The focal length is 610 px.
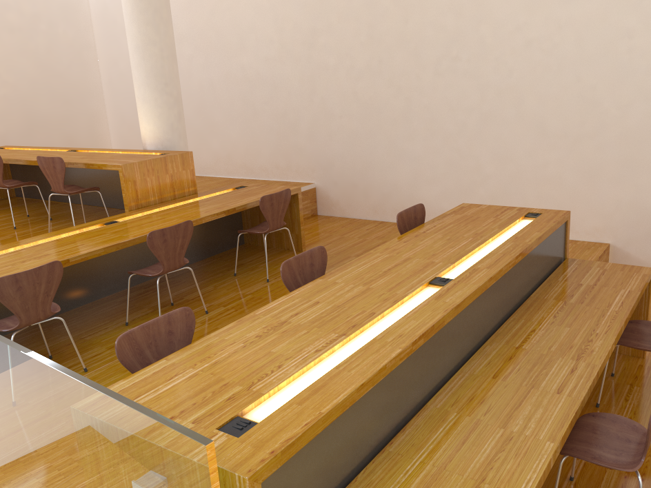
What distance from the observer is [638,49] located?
15.8 feet

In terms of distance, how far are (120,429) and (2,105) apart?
7.23 metres

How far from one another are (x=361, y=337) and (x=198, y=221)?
2474mm

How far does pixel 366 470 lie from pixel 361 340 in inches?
19.6

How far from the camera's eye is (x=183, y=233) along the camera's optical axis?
4.07m

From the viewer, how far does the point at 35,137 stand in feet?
26.4

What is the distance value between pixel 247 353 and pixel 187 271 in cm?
316

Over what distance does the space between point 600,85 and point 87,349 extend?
441cm

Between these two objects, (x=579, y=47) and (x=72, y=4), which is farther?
(x=72, y=4)

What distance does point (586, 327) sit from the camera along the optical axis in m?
3.03

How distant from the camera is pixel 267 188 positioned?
18.2 ft

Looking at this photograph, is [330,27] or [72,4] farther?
[72,4]

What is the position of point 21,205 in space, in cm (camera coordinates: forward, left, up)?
(680, 336, 42)

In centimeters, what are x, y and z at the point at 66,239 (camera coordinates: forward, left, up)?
(419, 176, 3)

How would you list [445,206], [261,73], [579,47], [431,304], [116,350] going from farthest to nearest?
[261,73], [445,206], [579,47], [431,304], [116,350]

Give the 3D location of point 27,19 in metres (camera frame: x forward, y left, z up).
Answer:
(7.79, 3.78, 2.85)

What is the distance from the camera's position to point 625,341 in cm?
336

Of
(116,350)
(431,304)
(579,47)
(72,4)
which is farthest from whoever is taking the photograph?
(72,4)

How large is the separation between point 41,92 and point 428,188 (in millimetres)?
5301

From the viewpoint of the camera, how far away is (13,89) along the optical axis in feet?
25.4

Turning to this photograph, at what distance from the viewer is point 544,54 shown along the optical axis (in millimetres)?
5219

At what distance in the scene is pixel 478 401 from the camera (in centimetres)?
244
